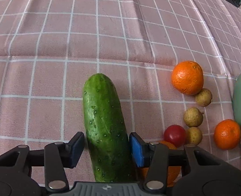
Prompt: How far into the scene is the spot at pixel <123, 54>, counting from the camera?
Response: about 21.0 centimeters

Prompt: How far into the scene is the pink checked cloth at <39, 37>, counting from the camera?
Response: about 18.7 centimeters

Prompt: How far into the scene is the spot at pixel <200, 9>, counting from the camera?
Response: about 33.5 centimeters

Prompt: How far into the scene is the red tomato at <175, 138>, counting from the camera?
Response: about 16.7 centimeters

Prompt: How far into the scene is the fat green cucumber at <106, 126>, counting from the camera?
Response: about 13.4 centimeters

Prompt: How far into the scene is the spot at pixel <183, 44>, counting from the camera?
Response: about 25.6 centimeters

